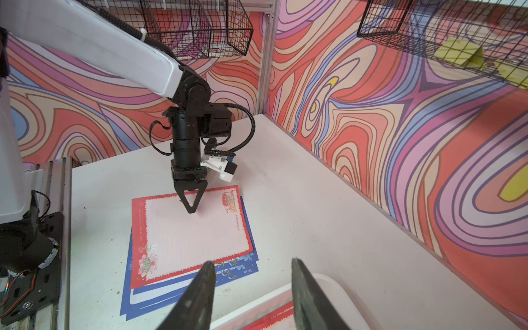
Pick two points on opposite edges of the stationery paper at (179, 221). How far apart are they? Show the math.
Physical span ≈ 19.8 cm
Edges: (173, 194), (192, 270)
Span in pixels = √((192 - 173)² + (270 - 194)²) = 78 px
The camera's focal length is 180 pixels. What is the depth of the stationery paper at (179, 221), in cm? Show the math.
Depth = focal length × physical span / span in pixels = 180 × 19.8 / 78 = 45.7 cm
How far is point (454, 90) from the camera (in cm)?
38.4
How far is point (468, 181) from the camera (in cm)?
41.0
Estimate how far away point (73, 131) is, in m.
0.551
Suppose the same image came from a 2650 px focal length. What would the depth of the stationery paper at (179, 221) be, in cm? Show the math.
Depth = focal length × physical span / span in pixels = 2650 × 19.8 / 78 = 672.7 cm
